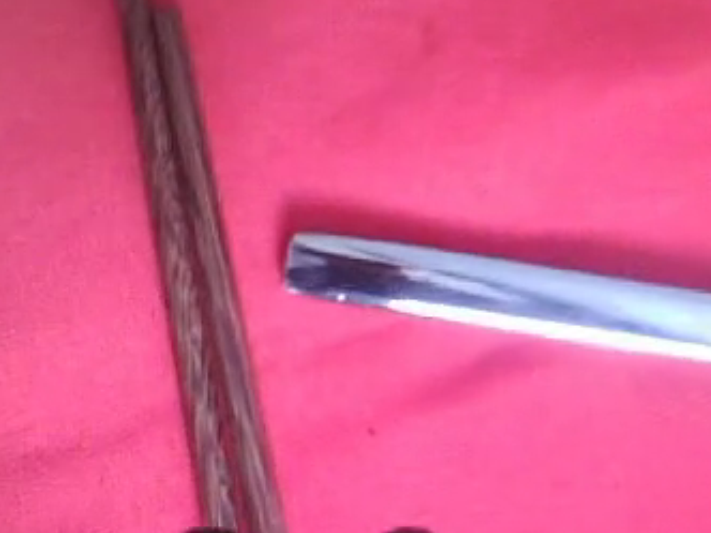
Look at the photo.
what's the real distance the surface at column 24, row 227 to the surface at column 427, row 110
roughly 6.4 cm

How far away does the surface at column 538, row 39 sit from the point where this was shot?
roughly 16.2 cm

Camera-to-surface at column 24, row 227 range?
roughly 16.0 cm

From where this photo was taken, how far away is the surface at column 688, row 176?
roughly 16.4 cm

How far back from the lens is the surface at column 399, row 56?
roughly 16.1 cm

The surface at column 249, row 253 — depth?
roughly 16.2 cm

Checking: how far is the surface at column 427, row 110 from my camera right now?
roughly 16.2 cm

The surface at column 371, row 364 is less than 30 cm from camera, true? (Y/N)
Y

